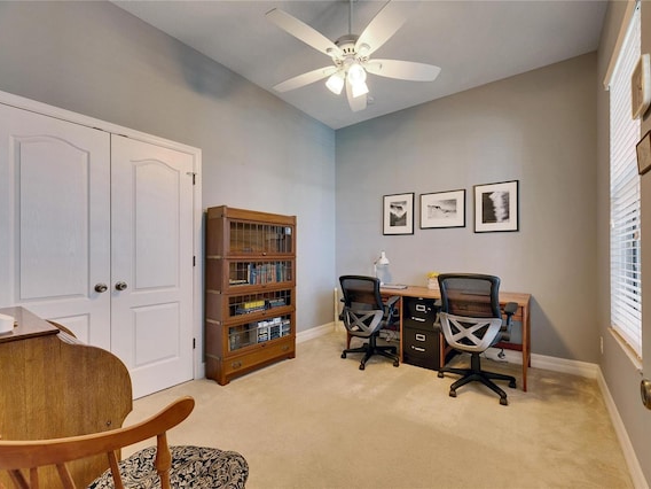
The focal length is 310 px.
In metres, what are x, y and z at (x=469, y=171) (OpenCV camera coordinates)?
(1.66, -0.83, 3.47)

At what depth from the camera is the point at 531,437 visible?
75.1 inches

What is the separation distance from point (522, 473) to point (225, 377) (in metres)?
2.30

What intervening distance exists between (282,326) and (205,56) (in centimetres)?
281

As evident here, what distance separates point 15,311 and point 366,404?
2161 mm

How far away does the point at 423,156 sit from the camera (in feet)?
12.6

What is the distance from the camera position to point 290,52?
291 centimetres

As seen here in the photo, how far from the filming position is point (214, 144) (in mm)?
3178

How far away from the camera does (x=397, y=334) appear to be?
397 cm

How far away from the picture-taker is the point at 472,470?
1663mm

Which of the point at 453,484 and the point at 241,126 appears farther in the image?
the point at 241,126

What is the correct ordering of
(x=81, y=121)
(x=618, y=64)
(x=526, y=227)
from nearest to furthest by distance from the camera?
(x=618, y=64)
(x=81, y=121)
(x=526, y=227)

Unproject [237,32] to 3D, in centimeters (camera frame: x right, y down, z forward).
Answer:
(-74, -181, 271)

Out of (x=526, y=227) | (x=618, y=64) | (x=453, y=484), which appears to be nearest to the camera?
(x=453, y=484)

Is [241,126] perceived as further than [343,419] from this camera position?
Yes

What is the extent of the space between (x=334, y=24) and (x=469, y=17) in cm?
107

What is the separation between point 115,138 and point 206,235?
1059 mm

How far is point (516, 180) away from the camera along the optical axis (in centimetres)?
318

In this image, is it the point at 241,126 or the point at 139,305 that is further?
the point at 241,126

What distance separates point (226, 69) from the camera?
3.25 metres

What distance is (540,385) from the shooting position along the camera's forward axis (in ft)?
8.61

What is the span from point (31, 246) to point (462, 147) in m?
3.93

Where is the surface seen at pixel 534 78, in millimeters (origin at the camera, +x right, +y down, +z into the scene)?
(2151, -1696, 3077)
